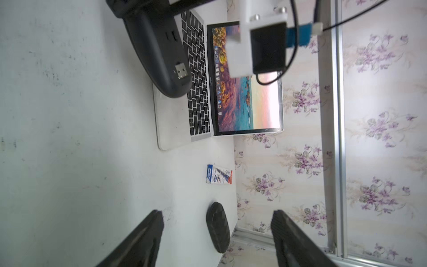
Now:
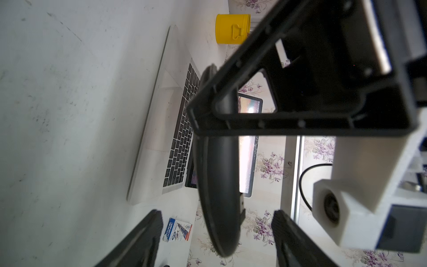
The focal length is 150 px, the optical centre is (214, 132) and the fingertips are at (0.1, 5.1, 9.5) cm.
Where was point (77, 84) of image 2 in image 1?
[67, 37]
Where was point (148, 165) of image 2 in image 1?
[167, 114]
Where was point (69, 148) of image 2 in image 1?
[86, 100]
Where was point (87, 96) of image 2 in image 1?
[83, 49]
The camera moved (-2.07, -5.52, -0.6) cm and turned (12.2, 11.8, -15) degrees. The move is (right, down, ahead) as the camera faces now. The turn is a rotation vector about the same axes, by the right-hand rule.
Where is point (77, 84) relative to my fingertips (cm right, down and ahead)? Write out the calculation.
Match in image 1: (67, 37)
Lens distortion: small
Corrected for the turn = (67, 37) rotated by (-12.2, -11.8, 15) degrees = (53, 22)
Parallax in y = 22 - 84 = -62 px
Pixels from centre = 22 - 132 = -110 px
Depth = (focal length * move down - pixels from centre * move ahead) / parallax = (150 * (-5.52) - (-110) * (-0.6)) / (-62) = (-828 - 66) / (-62) = -894 / (-62) = 14.4 cm
Right of the camera: about -13.3 cm
Down from the camera: about -4.3 cm
Offset = (right, down, depth) - fingertips = (-13.3, -4.3, 14.4) - (0.1, 5.1, 9.5) = (-13.4, -9.4, 4.9) cm
Between the fingers? no
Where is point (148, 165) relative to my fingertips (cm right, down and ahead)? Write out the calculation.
Match in image 1: (167, 114)
Lens distortion: small, but non-square pixels can throw off triangulation
Depth by eye: about 25.6 cm
Right of the camera: about -11.4 cm
Down from the camera: about 5.3 cm
Offset = (right, down, depth) - fingertips = (-11.4, 5.3, 25.6) - (0.1, 5.1, 9.5) = (-11.5, 0.2, 16.1) cm
Between the fingers? no
